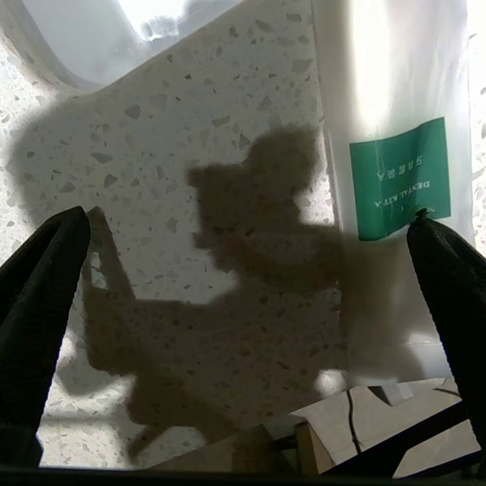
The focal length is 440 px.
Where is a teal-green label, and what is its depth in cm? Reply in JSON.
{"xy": [399, 178], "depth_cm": 12.1}
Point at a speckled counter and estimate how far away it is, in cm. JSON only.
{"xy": [159, 169], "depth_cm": 13.0}
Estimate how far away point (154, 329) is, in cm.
15.2
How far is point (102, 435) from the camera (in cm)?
17.3
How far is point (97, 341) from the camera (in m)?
0.155
